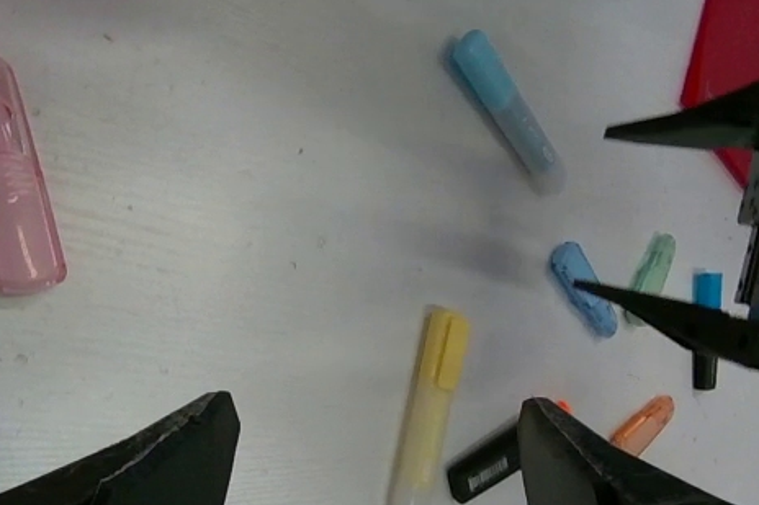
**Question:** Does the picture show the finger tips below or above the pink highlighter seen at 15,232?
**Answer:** The finger tips appear below the pink highlighter seen at 15,232 in the picture.

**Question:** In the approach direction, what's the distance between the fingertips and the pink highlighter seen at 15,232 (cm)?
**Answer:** 9.0 centimeters forward.

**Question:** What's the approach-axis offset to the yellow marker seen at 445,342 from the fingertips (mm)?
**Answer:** Something like 145 millimeters.

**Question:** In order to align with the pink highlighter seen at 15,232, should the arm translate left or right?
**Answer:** That's left.

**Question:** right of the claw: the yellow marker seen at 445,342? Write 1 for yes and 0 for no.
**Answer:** 1

